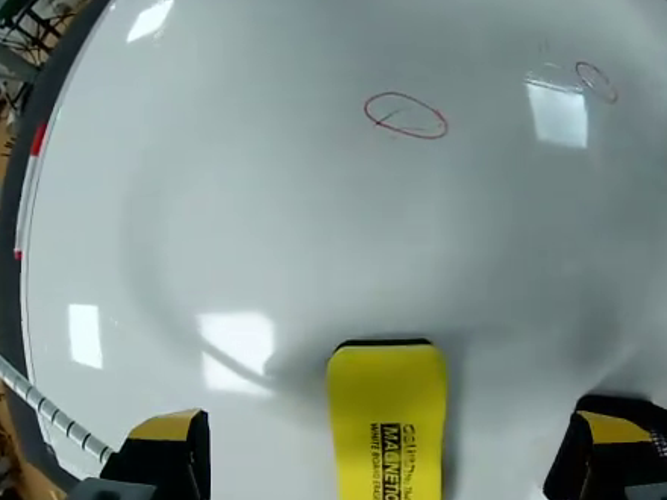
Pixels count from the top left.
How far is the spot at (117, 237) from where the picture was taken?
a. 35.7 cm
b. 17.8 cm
b.
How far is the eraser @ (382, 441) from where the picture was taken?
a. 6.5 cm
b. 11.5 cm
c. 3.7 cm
b.
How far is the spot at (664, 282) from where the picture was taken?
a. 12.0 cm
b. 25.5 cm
a.
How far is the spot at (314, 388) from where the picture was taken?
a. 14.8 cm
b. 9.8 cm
a.
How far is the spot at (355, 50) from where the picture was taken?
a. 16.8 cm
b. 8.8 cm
a.
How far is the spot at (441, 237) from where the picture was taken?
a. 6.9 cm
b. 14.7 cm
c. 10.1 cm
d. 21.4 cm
b.
